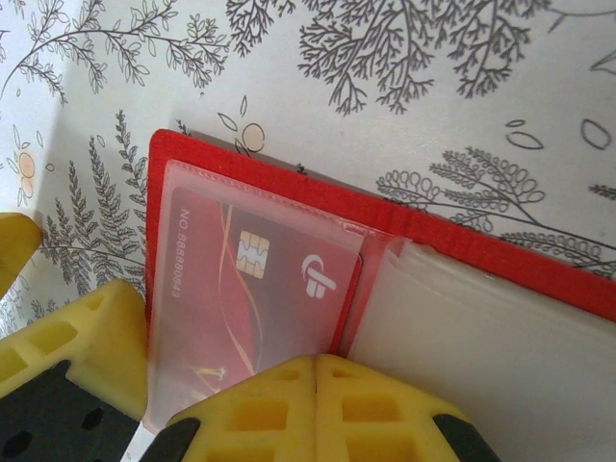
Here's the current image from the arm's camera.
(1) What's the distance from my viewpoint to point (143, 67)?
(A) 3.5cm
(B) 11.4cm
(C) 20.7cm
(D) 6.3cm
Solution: B
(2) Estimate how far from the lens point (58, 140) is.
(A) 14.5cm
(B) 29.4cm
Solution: A
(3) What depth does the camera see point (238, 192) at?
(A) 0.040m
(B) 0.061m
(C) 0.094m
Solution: C
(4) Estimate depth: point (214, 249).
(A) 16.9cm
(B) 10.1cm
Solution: B
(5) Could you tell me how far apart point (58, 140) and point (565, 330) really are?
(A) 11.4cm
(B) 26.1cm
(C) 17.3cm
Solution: C
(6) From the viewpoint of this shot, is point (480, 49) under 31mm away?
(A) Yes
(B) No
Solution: B
